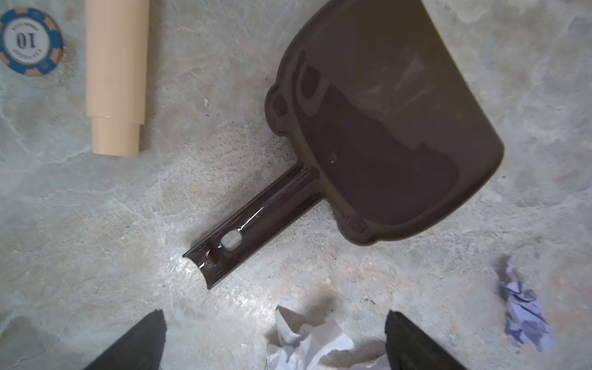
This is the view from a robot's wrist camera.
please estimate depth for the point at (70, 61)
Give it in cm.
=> 15
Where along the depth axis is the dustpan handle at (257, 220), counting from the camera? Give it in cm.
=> 17
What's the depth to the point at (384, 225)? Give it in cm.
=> 19
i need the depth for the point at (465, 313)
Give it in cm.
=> 22
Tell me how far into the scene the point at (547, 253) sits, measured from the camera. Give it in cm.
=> 23
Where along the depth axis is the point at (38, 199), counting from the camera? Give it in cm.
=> 15
